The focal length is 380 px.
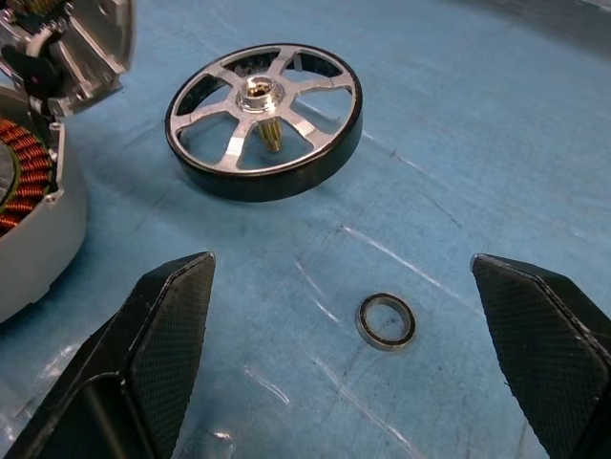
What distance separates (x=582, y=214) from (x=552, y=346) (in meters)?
0.15

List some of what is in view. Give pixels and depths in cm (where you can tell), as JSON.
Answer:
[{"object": "small dark ring", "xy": [386, 320]}, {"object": "spoked rotor", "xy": [264, 114], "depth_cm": 15.2}]

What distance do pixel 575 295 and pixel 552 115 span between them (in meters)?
0.23

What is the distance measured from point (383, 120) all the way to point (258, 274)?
0.12 metres

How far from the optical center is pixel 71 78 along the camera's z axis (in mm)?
114

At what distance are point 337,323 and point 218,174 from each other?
2.75 inches

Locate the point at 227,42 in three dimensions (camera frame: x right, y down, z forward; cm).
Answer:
(-4.8, -12.3, 24.0)

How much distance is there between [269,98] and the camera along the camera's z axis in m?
0.15

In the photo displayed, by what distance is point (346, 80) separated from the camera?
6.29 inches

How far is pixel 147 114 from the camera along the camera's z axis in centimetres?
18.4

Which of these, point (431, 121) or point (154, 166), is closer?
point (154, 166)

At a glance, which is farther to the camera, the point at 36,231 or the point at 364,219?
the point at 364,219

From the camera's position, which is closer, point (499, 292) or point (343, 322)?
point (499, 292)

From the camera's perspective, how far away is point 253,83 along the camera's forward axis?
160 millimetres

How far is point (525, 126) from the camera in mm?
233

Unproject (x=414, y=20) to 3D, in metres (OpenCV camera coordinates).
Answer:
(0.097, -0.183, 0.320)

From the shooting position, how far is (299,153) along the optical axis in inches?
6.84

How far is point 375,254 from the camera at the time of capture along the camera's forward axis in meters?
0.15
